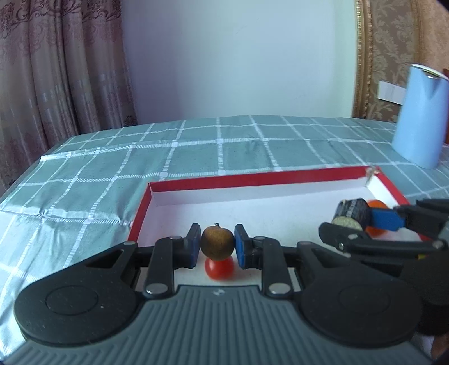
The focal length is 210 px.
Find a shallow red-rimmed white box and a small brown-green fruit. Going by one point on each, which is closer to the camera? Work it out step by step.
Shallow red-rimmed white box: at (284, 205), depth ≈ 24.9 cm
Small brown-green fruit: at (217, 243), depth ≈ 13.3 cm
Depths: 13.3 < 24.9
Answer: small brown-green fruit
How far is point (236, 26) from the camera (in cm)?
83.0
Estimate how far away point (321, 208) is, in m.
0.240
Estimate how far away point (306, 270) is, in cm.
7.4
